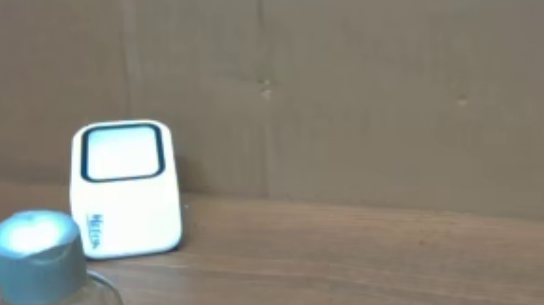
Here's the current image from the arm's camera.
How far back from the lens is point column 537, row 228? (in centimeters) 57 cm
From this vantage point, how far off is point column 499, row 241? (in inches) 22 in
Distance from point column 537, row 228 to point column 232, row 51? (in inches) 14 in
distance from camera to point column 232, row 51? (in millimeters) 622 mm
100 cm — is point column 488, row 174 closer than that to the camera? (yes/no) yes
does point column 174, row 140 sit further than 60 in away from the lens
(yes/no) no
